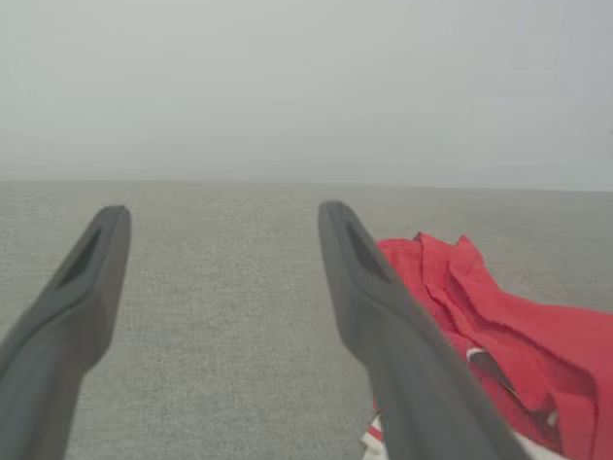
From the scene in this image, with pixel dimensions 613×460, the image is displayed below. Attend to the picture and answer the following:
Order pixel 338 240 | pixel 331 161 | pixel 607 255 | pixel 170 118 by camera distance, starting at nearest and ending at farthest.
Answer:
pixel 338 240 → pixel 607 255 → pixel 170 118 → pixel 331 161

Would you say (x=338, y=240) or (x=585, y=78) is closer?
(x=338, y=240)

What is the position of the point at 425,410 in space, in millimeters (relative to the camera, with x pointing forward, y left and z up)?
(67, -15, -24)

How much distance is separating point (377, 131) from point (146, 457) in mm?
534

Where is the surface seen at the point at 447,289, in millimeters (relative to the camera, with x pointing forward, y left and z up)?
(324, -89, -37)

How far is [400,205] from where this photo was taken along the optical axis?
1.546 ft

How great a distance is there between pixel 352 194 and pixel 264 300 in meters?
0.199

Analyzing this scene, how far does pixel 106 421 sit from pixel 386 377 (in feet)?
0.645

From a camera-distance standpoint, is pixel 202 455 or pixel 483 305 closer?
pixel 202 455

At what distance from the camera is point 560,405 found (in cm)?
19.4

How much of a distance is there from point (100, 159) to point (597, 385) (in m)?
0.557

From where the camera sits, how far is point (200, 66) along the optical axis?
1.805 ft

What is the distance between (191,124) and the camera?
587 millimetres

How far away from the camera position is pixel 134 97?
21.61 inches

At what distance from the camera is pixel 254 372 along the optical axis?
0.265 m

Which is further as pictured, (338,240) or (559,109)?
(559,109)

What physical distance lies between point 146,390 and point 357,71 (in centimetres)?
48.5

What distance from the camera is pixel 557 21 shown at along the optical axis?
0.645 m

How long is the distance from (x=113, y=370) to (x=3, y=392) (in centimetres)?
20.5

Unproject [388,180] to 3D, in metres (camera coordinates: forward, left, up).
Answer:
(0.712, -0.117, 0.074)

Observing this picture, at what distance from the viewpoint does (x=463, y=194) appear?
1.712 feet

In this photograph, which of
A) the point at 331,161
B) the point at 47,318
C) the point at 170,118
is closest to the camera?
the point at 47,318

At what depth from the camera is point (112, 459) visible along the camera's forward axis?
212 mm
